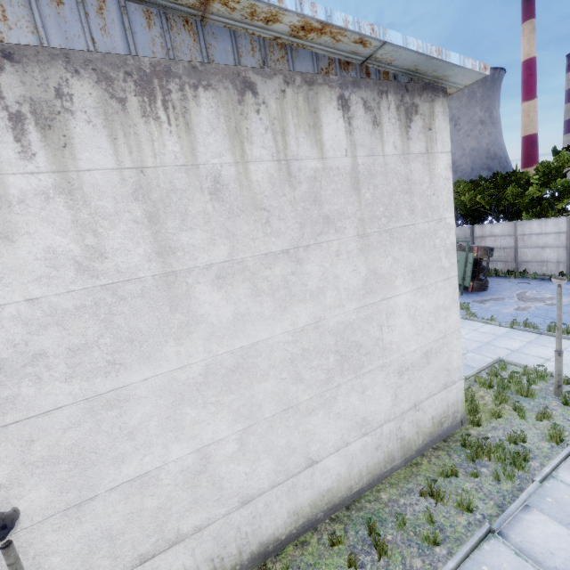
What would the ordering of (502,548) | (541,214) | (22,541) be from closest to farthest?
(22,541), (502,548), (541,214)

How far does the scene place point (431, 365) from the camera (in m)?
6.58

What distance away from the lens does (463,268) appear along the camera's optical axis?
683 inches

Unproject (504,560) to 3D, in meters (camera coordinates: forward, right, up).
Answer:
(4.50, 3.47, -4.35)

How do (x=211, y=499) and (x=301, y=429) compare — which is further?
(x=301, y=429)

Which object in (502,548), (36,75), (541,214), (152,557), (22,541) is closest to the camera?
(36,75)

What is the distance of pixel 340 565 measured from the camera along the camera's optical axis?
15.8ft

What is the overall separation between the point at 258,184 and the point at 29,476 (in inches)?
188

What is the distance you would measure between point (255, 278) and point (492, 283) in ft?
67.2

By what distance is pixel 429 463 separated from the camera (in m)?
6.43

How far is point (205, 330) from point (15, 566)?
290cm

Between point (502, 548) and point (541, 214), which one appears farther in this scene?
point (541, 214)

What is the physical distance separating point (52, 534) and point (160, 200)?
14.6ft

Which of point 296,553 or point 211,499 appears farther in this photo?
point 296,553

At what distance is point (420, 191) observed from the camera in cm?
592

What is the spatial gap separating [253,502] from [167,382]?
2687mm

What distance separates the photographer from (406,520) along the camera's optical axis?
5324mm

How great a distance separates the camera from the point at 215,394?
14.3 ft

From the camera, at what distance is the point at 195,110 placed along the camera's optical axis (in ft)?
12.7

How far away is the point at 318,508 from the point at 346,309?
12.7 ft

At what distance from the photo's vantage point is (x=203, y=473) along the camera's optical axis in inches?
173

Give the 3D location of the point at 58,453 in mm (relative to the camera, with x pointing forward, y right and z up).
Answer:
(3545, -2819, -2099)

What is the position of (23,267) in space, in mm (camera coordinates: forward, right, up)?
(3238, -2970, 197)
